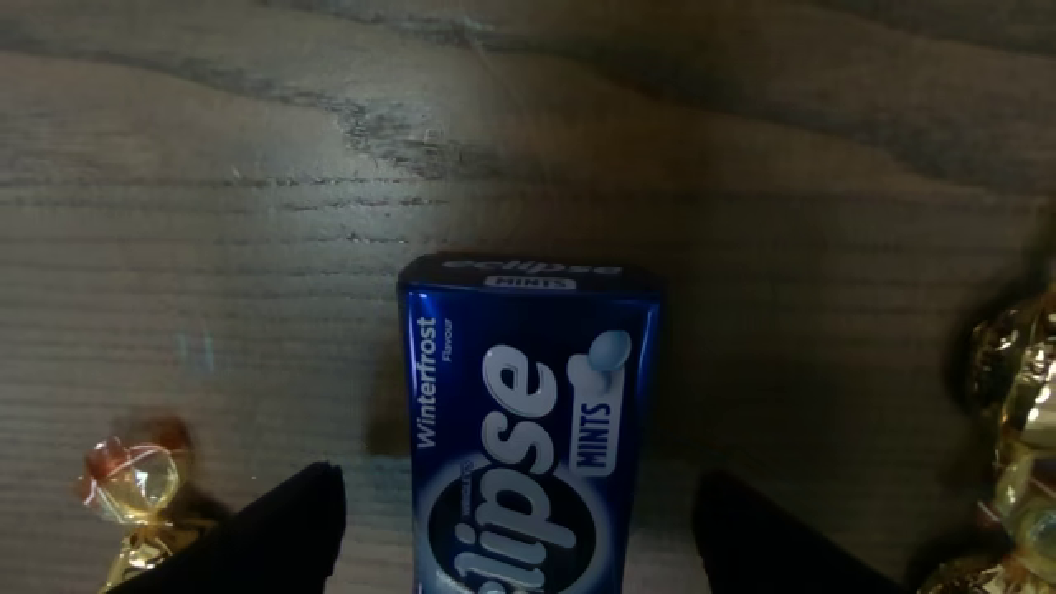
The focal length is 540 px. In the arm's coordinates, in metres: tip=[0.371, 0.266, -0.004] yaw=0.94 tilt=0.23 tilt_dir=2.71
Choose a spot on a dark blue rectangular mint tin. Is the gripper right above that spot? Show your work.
Dark blue rectangular mint tin: pixel (528, 411)
Going straight down, the gripper lands at: (526, 467)
Offset right in the picture ≈ 0.000 m
Offset up in the picture ≈ 0.021 m
Picture right, in the arm's axes = (cos(yaw), sin(yaw)) = (cos(0.94), sin(0.94)) = (0.590, 0.808)
Picture up, in the arm's axes = (-sin(yaw), cos(yaw)) = (-0.808, 0.590)
Move = offset right · picture right + offset up · picture up = 0.000 · (0.590, 0.808) + 0.021 · (-0.808, 0.590) = (-0.017, 0.012) m
New position = tip + move = (0.371, 0.266) + (-0.017, 0.012) = (0.354, 0.278) m
Length of the move = √((-0.017)² + 0.012²) = 0.021 m
Lined up (within 0.02 m)? 0.021 ≥ 0.02, so no
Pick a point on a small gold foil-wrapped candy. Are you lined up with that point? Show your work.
Small gold foil-wrapped candy: pixel (134, 485)
Going straight down, the gripper lands at: (526, 467)
Offset right in the picture ≈ -0.075 m
Offset up in the picture ≈ -0.006 m
Picture right, in the arm's axes = (cos(yaw), sin(yaw)) = (cos(0.94), sin(0.94)) = (0.590, 0.808)
Picture up, in the arm's axes = (-sin(yaw), cos(yaw)) = (-0.808, 0.590)
Move = offset right · picture right + offset up · picture up = -0.075 · (0.590, 0.808) + (-0.006) · (-0.808, 0.590) = (-0.039, -0.064) m
New position = tip + move = (0.371, 0.266) + (-0.039, -0.064) = (0.332, 0.202) m
Length of the move = √((-0.039)² + (-0.064)²) = 0.075 m
Lined up (within 0.02 m)? 0.075 ≥ 0.02, so no
